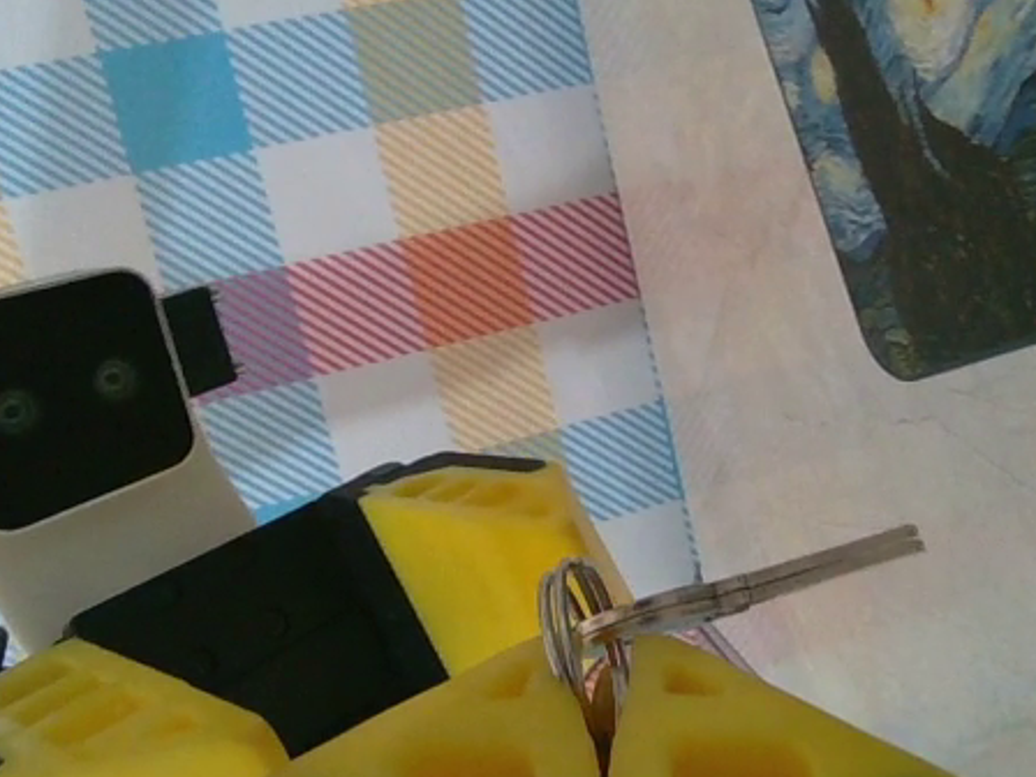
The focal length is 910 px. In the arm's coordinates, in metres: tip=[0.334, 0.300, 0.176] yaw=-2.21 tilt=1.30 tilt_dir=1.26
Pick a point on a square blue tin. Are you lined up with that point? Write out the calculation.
Square blue tin: at (1016, 45)
Spot straight below the gripper: right of the image
Error right in the image ≈ -0.065 m
Error up in the image ≈ 0.027 m
Image right, in the arm's axes = (cos(yaw), sin(yaw)) = (cos(-2.21), sin(-2.21)) = (-0.597, -0.803)
Image up, in the arm's axes = (-sin(yaw), cos(yaw)) = (0.803, -0.597)
Move = error right · image right + error up · image up = -0.065 · (-0.597, -0.803) + 0.027 · (0.803, -0.597) = (0.060, 0.036) m
Goal = tip + move = (0.334, 0.300) + (0.060, 0.036) = (0.394, 0.336) m
Length of the move = √(0.060² + 0.036²) = 0.070 m
Lined up (within 0.02 m)? 0.070 ≥ 0.02, so no
